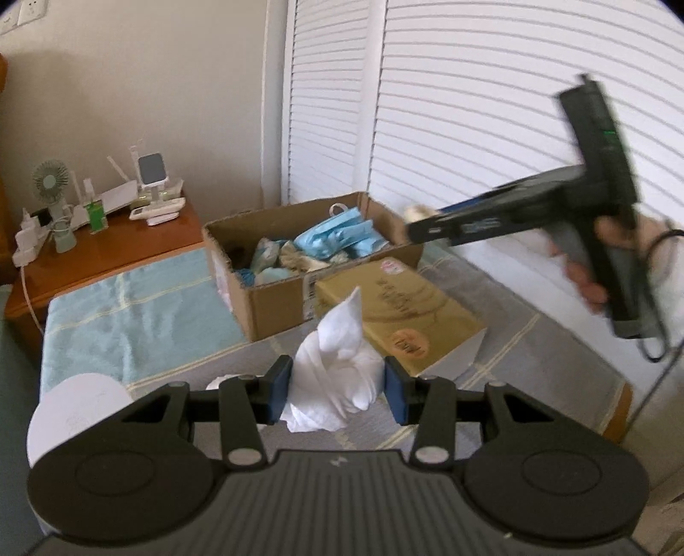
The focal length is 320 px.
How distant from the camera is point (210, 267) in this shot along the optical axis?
0.35 m

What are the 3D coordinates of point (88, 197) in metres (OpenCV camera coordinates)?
(-0.558, -0.200, 0.527)

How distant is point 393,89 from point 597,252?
453 millimetres

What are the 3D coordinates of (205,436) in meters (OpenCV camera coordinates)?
(-0.104, 0.116, 0.214)

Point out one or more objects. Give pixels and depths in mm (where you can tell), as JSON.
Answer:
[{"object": "tan tissue pack", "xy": [406, 317], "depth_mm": 251}, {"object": "crumpled white cloth", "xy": [338, 364], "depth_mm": 135}, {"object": "white roll", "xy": [73, 411]}, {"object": "open cardboard box", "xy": [274, 300], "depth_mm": 278}]

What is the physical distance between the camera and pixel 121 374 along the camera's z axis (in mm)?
245

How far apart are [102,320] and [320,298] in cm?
25.9

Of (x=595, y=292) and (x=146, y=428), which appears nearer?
(x=146, y=428)

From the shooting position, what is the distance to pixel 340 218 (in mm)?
352

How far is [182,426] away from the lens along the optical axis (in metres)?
0.07

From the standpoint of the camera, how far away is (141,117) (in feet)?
2.15

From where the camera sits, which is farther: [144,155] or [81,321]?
[144,155]

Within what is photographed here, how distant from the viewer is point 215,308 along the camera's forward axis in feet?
1.09

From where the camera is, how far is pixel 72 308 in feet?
1.00

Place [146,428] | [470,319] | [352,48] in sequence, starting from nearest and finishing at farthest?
[146,428]
[470,319]
[352,48]

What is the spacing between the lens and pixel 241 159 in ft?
2.97

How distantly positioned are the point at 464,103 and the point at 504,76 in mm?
78

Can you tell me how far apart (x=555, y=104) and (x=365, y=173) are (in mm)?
386
